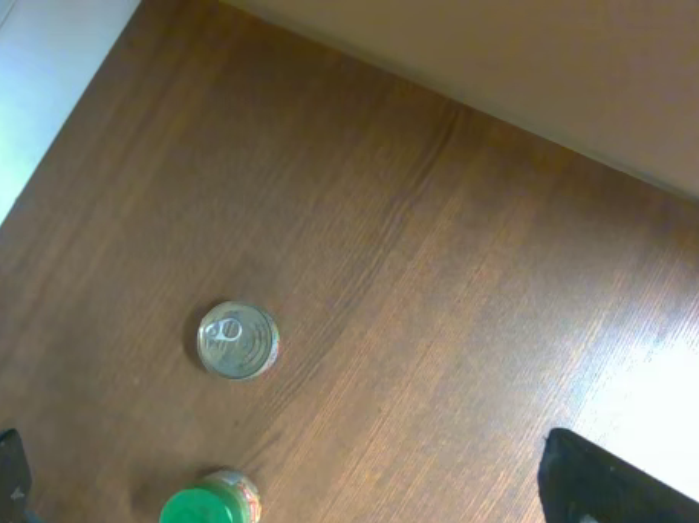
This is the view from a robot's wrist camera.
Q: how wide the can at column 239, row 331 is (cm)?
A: Best guess: 7.9 cm.
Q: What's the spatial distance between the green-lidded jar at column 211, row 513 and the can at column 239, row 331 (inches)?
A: They're about 6.2 in apart.
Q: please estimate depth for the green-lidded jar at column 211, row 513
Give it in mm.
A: Estimated at 398 mm.
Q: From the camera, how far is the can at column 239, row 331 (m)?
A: I'd say 0.475 m.
